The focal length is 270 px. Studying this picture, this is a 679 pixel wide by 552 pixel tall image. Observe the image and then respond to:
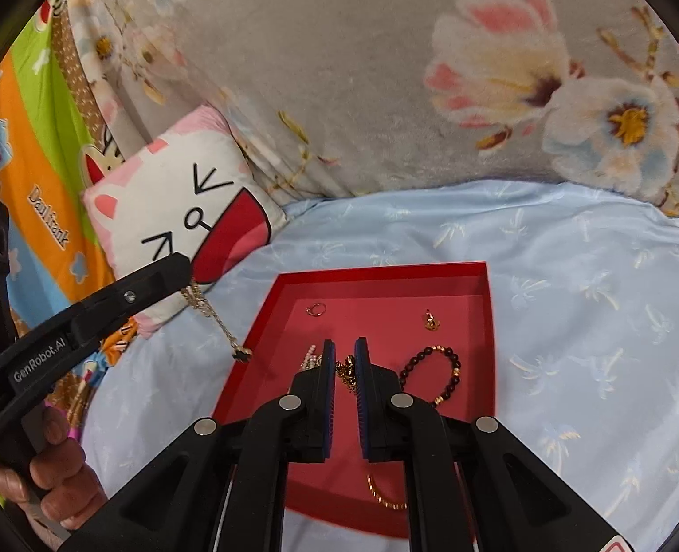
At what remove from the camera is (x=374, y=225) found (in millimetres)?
382

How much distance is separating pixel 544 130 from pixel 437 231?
0.654ft

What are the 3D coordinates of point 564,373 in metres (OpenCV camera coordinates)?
(0.201, 0.086, 0.172)

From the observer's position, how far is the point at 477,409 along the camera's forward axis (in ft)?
0.630

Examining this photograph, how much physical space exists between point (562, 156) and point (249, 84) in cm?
45.5

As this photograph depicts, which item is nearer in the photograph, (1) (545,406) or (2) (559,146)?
(1) (545,406)

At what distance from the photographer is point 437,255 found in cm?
31.5

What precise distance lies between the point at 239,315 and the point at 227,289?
0.078 meters

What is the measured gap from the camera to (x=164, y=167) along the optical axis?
15.18 inches

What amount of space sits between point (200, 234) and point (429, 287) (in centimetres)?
36.3

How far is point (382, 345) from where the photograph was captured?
0.274m

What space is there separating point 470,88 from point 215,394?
1.569 feet

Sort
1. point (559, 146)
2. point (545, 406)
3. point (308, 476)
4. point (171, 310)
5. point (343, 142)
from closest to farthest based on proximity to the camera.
point (545, 406) < point (308, 476) < point (559, 146) < point (343, 142) < point (171, 310)

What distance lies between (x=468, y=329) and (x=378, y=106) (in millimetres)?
291

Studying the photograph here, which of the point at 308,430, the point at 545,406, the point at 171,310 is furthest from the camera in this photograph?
the point at 171,310

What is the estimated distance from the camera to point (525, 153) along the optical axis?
0.270 meters

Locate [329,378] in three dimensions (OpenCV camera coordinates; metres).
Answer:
(-0.003, 0.036, 0.091)

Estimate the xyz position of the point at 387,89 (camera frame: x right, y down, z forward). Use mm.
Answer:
(58, -231, 280)

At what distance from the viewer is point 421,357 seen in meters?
0.245

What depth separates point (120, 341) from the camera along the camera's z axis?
43.0 centimetres

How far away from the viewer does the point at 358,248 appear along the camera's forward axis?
367 mm

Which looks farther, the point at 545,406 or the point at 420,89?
the point at 420,89

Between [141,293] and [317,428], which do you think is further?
[141,293]
